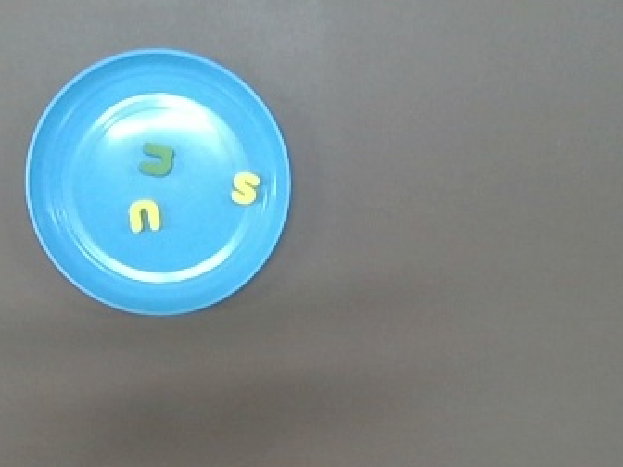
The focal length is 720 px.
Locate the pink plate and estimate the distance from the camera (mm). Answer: Not in this picture.
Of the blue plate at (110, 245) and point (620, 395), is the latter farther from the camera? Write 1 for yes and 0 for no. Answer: 1
